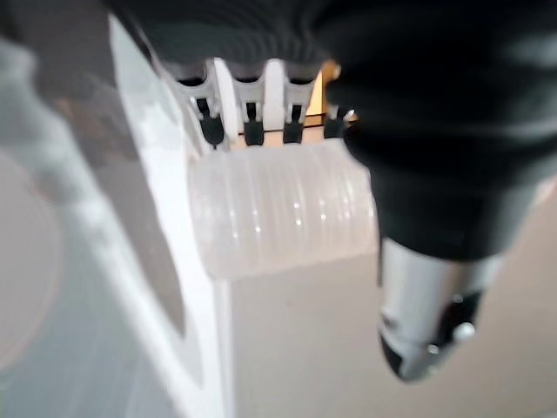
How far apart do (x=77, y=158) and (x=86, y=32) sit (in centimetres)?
3.1

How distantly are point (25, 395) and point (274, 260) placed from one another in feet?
0.279

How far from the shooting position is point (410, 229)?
6.9 centimetres

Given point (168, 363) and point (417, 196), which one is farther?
point (168, 363)

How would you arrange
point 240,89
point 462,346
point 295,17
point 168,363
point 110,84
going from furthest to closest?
point 462,346
point 240,89
point 168,363
point 110,84
point 295,17

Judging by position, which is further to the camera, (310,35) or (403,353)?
(403,353)

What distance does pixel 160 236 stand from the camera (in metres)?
0.104

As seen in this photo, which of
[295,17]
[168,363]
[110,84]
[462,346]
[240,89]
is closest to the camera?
[295,17]

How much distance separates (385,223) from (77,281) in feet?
0.250

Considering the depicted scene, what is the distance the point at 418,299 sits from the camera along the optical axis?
0.081m

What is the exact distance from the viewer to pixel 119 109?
0.078 metres

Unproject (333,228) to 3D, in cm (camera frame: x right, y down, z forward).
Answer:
(2.2, 0.2, 12.2)

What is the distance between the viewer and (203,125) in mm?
144

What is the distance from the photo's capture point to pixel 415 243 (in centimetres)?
7.1

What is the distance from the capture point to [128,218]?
8.0cm

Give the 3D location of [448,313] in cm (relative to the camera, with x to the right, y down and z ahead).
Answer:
(4.6, 2.5, 7.7)

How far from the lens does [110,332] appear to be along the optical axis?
0.071 metres

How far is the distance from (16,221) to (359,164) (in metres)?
0.072

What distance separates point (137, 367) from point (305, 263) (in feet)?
0.235

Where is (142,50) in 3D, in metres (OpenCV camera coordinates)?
(-0.044, -0.054, 0.086)

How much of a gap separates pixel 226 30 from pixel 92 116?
3.9 cm

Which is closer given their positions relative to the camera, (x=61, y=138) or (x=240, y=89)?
(x=61, y=138)

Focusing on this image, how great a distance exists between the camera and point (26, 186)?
0.161 ft
